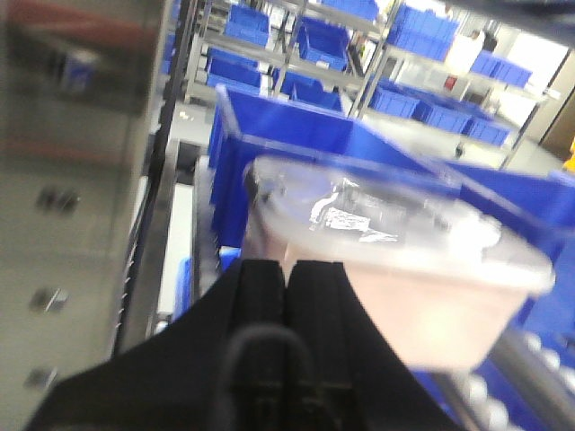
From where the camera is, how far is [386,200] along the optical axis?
0.512m

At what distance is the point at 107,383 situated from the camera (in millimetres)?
65

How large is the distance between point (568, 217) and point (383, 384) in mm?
1120

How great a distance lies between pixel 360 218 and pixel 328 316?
33.9 centimetres

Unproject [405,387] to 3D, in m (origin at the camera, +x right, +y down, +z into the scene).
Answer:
(0.021, 0.032, 0.073)

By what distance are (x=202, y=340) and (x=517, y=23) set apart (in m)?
1.112

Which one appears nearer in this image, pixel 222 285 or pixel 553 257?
pixel 222 285

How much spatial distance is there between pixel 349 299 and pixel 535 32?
1129mm

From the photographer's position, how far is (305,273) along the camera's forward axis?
11.0 cm

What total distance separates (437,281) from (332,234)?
0.115 metres

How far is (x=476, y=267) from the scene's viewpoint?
40.1 cm

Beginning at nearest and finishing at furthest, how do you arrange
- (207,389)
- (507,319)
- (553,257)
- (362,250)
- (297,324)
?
(207,389)
(297,324)
(362,250)
(507,319)
(553,257)

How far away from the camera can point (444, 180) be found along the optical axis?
0.685 meters

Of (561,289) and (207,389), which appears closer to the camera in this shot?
(207,389)

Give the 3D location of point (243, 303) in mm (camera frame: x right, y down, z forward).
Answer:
(-7, 24, 98)

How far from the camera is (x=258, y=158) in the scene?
548 mm

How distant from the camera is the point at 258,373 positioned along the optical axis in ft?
0.250

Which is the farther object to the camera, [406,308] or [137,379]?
[406,308]

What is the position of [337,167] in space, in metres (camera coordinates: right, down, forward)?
(0.081, -0.037, 0.593)

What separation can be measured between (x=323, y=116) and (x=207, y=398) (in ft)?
3.157

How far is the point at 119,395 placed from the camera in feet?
0.206

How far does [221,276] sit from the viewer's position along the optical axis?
11.0 centimetres

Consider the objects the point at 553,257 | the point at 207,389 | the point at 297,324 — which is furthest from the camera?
the point at 553,257
